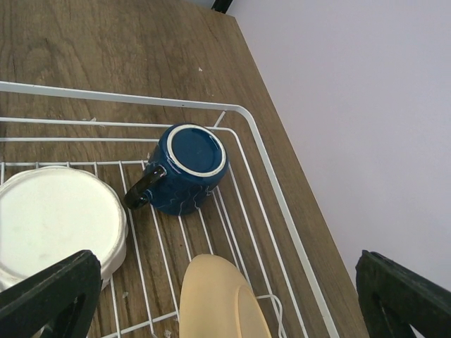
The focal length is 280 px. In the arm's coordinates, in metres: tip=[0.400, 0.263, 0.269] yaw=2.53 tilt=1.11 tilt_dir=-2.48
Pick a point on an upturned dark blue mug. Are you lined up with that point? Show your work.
Upturned dark blue mug: pixel (187, 165)
Going straight down, the gripper lands at: (101, 321)
Offset right in the image ~ 0.034 m
Offset up in the image ~ 0.139 m
Image right, in the arm's axes = (cos(yaw), sin(yaw)) = (cos(2.53), sin(2.53)) = (-0.819, 0.574)
Image up, in the arm's axes = (-sin(yaw), cos(yaw)) = (-0.574, -0.819)
Move = offset right * image right + offset up * image up = 0.034 * (-0.819, 0.574) + 0.139 * (-0.574, -0.819) = (-0.108, -0.094) m
Target = tip + move = (0.400, 0.263) + (-0.108, -0.094) = (0.292, 0.169) m
Distance to move = sqrt((-0.108)**2 + (-0.094)**2) = 0.143 m
Lined up (within 0.02 m)? 0.143 >= 0.02, so no
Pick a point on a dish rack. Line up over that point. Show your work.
Dish rack: pixel (106, 96)
Going straight down, the gripper lands at: (101, 321)
Offset right in the image ~ -0.060 m
Offset up in the image ~ 0.181 m
Image right, in the arm's axes = (cos(yaw), sin(yaw)) = (cos(2.53), sin(2.53)) = (-0.819, 0.574)
Image up, in the arm's axes = (-sin(yaw), cos(yaw)) = (-0.574, -0.819)
Move = offset right * image right + offset up * image up = -0.060 * (-0.819, 0.574) + 0.181 * (-0.574, -0.819) = (-0.055, -0.183) m
Target = tip + move = (0.400, 0.263) + (-0.055, -0.183) = (0.345, 0.080) m
Distance to move = sqrt((-0.055)**2 + (-0.183)**2) = 0.191 m
Lined up to begin with (within 0.02 m)? 0.191 >= 0.02, so no
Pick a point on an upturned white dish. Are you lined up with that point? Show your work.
Upturned white dish: pixel (56, 218)
Going straight down, the gripper lands at: (101, 321)
Offset right in the image ~ -0.066 m
Offset up in the image ~ 0.072 m
Image right, in the arm's axes = (cos(yaw), sin(yaw)) = (cos(2.53), sin(2.53)) = (-0.819, 0.574)
Image up, in the arm's axes = (-sin(yaw), cos(yaw)) = (-0.574, -0.819)
Move = offset right * image right + offset up * image up = -0.066 * (-0.819, 0.574) + 0.072 * (-0.574, -0.819) = (0.013, -0.097) m
Target = tip + move = (0.400, 0.263) + (0.013, -0.097) = (0.413, 0.166) m
Distance to move = sqrt(0.013**2 + (-0.097)**2) = 0.098 m
Lined up (within 0.02 m)? 0.098 >= 0.02, so no
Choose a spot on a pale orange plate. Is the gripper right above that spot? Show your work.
Pale orange plate: pixel (218, 303)
Going straight down, the gripper lands at: (101, 321)
Offset right in the image ~ 0.058 m
Offset up in the image ~ 0.006 m
Image right, in the arm's axes = (cos(yaw), sin(yaw)) = (cos(2.53), sin(2.53)) = (-0.819, 0.574)
Image up, in the arm's axes = (-sin(yaw), cos(yaw)) = (-0.574, -0.819)
Move = offset right * image right + offset up * image up = 0.058 * (-0.819, 0.574) + 0.006 * (-0.574, -0.819) = (-0.051, 0.028) m
Target = tip + move = (0.400, 0.263) + (-0.051, 0.028) = (0.349, 0.291) m
Distance to move = sqrt((-0.051)**2 + 0.028**2) = 0.058 m
Lined up (within 0.02 m)? 0.058 >= 0.02, so no
